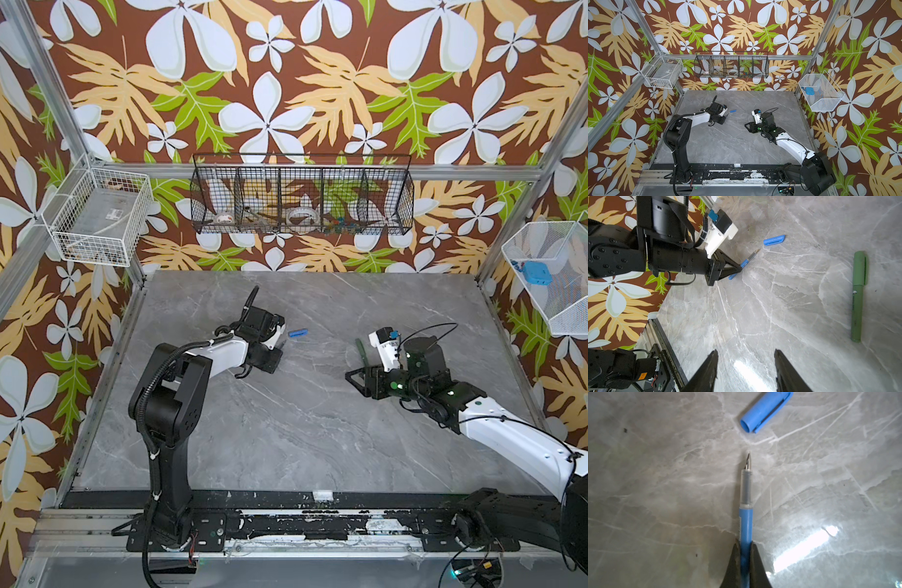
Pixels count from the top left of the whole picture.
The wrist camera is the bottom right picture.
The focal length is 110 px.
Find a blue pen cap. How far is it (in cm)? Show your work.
Pixel: (765, 411)
Edges: (758, 401), (773, 416)
Apparent size = sqrt((773 - 758)^2 + (416 - 401)^2) = 21 px
Physical size: about 1.7 cm
Depth = focal length * physical size / apparent size = 110 * 1.7 / 21 = 8.9 cm
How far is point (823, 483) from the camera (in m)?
0.103
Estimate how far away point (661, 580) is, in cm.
9.7
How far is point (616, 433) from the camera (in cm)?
9.8
